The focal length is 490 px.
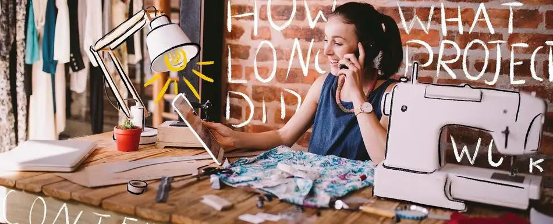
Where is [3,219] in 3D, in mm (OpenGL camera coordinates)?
(-869, -343, -1546)

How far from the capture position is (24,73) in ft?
11.3

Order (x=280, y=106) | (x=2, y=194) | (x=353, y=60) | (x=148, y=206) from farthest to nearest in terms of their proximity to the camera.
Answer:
(x=280, y=106), (x=353, y=60), (x=2, y=194), (x=148, y=206)

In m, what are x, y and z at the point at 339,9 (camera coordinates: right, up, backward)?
(0.28, 0.45, -2.12)

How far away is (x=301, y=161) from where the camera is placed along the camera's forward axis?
173 centimetres

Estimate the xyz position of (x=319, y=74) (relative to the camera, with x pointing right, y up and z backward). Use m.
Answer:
(0.22, 0.19, -2.50)

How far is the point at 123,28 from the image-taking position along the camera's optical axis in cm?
196

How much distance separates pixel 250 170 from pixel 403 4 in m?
1.17

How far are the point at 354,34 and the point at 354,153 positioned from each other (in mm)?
517

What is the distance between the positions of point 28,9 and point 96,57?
70.3 inches

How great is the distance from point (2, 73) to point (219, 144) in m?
2.21

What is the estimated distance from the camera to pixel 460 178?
133 centimetres

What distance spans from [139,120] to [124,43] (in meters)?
1.81

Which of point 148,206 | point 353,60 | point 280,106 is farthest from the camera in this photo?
point 280,106

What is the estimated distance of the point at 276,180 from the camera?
148 centimetres

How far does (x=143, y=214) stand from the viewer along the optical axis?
1263mm

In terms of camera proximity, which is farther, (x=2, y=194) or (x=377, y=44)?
(x=377, y=44)

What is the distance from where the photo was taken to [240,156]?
1855 mm

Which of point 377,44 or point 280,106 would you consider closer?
point 377,44

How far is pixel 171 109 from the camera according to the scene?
4480 millimetres

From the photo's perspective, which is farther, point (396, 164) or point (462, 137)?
point (462, 137)

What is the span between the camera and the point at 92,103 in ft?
12.5

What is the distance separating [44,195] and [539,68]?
76.5 inches
